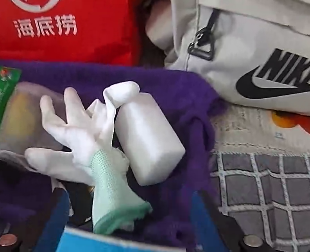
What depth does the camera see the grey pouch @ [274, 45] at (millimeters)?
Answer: About 243 millimeters
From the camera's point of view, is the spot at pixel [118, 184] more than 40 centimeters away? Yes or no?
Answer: No
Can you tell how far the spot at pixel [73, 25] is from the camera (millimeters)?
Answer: About 266 millimeters
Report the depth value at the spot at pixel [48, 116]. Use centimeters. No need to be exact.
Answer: About 25 centimeters
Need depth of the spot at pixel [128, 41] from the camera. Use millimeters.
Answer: About 288 millimeters
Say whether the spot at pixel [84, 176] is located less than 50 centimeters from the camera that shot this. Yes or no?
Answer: Yes
